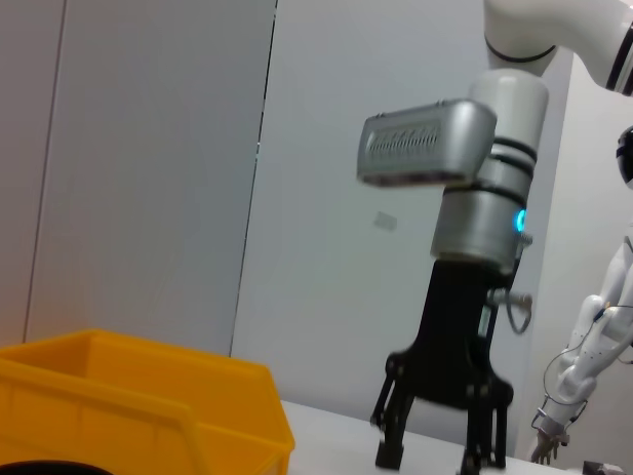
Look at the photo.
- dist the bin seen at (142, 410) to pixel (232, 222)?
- approximately 454 millimeters
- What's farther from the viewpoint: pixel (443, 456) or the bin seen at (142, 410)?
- pixel (443, 456)
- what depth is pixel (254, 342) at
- approximately 895 millimeters
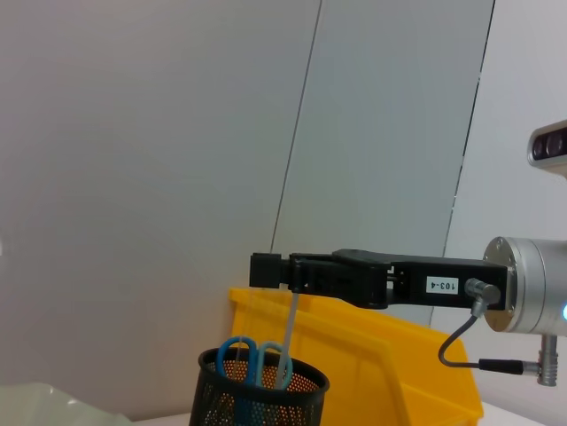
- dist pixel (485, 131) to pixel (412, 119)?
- approximately 183 millimeters
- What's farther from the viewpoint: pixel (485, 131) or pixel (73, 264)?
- pixel (485, 131)
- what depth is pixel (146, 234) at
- approximately 457 millimeters
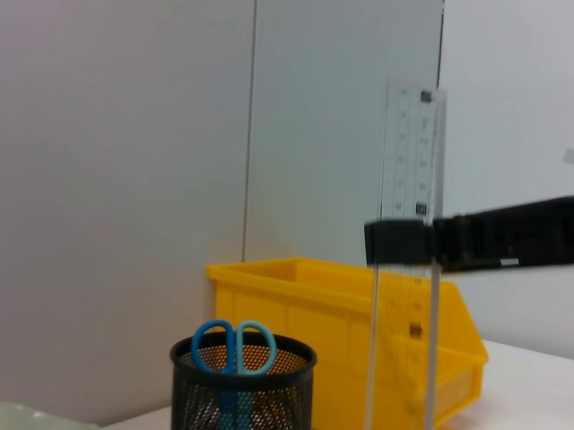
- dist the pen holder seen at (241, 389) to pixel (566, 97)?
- approximately 662 millimeters
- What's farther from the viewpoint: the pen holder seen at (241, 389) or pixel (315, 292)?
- pixel (315, 292)
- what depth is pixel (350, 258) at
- approximately 696 millimeters
